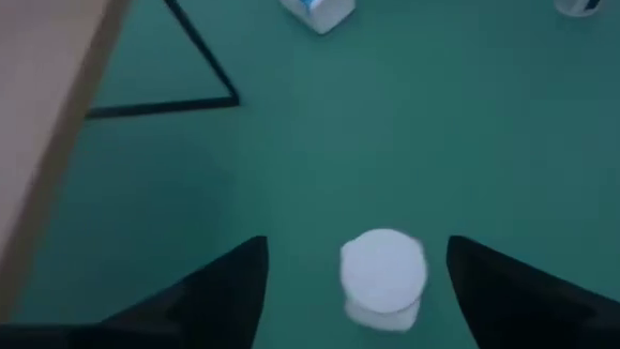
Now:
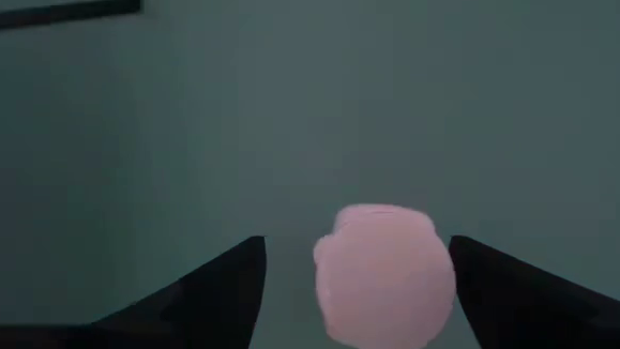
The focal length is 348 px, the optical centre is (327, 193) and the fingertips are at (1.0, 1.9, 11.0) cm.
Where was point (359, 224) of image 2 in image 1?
[368, 239]
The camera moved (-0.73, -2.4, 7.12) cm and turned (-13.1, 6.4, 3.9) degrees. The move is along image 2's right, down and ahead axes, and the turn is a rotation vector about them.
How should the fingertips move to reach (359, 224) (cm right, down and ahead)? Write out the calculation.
Match in image 1: (368, 239)
Lens distortion: small
Without the rotation = (368, 239) rotated by (13.1, -6.4, -3.9) degrees = (329, 157)
Shift in y = 157 − 224 = -67 px
Pixels from centre = 157 − 193 = -36 px
Depth = (focal length × move down − pixels from centre × move ahead) ÷ shift = (348 × (-2.4) − (-36) × 7.12) ÷ (-67) = (-835.2 − (-256.32)) ÷ (-67) = -578.88 ÷ (-67) = 8.6 cm
Right of the camera = (x − centre x) × depth ÷ focal length = (359 − 327) × 8.6 ÷ 348 = 0.8 cm
Down from the camera = (y − centre y) × depth ÷ focal length = (224 − 193) × 8.6 ÷ 348 = 0.8 cm
Offset = (right, down, depth) − fingertips = (0.8, 0.8, 8.6) − (1.0, 1.9, 11.0) = (-0.2, -1.1, -2.4) cm
Between the fingers? no
